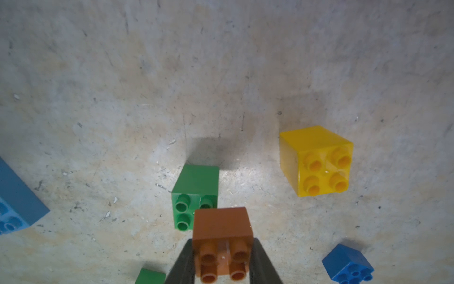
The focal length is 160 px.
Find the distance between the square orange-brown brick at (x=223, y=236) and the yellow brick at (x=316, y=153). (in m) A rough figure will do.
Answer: approximately 0.07 metres
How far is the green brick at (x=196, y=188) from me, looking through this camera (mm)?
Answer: approximately 111 millimetres
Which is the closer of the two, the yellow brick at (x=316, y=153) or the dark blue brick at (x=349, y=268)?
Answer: the yellow brick
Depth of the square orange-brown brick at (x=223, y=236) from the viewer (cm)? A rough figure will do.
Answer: approximately 8 centimetres
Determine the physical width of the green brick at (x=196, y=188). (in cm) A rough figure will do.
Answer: approximately 3 centimetres
